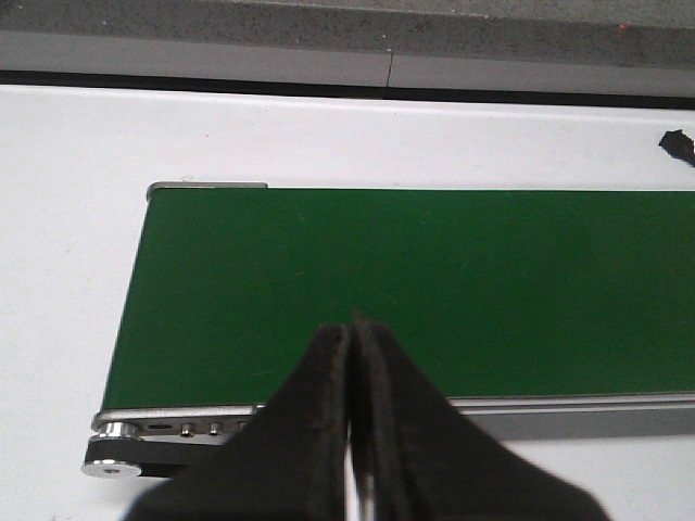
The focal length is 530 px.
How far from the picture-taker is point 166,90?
52.1 centimetres

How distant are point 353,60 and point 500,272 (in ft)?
0.89

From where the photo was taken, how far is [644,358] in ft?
0.99

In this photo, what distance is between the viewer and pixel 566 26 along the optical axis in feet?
1.55

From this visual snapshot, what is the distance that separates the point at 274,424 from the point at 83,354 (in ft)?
1.06

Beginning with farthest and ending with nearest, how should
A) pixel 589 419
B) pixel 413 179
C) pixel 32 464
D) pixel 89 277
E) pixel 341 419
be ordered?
pixel 413 179 > pixel 89 277 > pixel 589 419 > pixel 32 464 > pixel 341 419

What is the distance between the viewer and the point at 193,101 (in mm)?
513

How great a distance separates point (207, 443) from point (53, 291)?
179 mm

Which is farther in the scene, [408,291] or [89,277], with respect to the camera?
[89,277]

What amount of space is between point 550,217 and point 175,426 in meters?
0.27

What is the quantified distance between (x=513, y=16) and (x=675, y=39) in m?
0.16

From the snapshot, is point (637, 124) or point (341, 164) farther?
point (637, 124)

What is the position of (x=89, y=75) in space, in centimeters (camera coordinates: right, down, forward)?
(-24.9, -15.5, 51.7)

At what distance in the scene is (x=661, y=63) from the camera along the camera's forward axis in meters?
0.51

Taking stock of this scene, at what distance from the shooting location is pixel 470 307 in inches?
12.41

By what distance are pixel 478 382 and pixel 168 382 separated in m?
0.16

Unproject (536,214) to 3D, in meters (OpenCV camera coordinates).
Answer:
(0.128, -0.015, 0.364)

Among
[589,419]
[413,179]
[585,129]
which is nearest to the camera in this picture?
[589,419]

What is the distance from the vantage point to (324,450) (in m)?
0.07

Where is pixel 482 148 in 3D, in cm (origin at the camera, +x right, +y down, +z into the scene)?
(12.7, -8.3, 50.3)

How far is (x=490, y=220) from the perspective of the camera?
358 mm

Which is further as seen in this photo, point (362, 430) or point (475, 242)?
point (475, 242)

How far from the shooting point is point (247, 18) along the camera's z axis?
46.0cm
